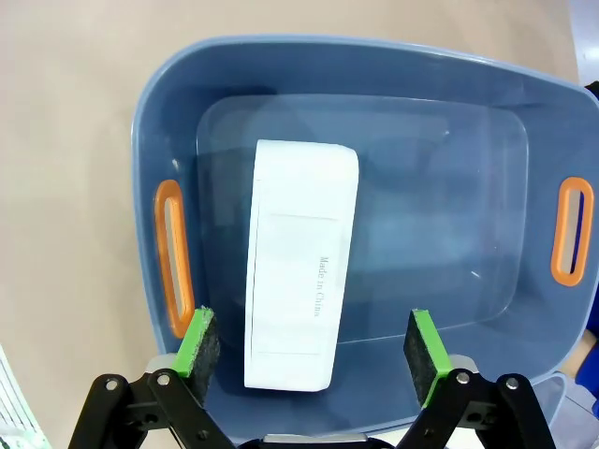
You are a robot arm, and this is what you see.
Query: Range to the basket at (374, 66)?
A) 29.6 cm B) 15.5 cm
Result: B)
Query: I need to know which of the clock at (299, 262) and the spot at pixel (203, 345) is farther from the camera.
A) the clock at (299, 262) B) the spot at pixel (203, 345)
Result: A)
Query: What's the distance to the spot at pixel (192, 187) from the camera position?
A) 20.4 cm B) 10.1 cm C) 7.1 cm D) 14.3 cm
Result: A)
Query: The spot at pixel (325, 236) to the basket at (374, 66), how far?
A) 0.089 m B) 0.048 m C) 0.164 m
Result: A)
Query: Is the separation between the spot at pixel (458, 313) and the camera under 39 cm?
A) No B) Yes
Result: B)
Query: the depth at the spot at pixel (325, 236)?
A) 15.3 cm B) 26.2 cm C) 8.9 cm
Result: A)
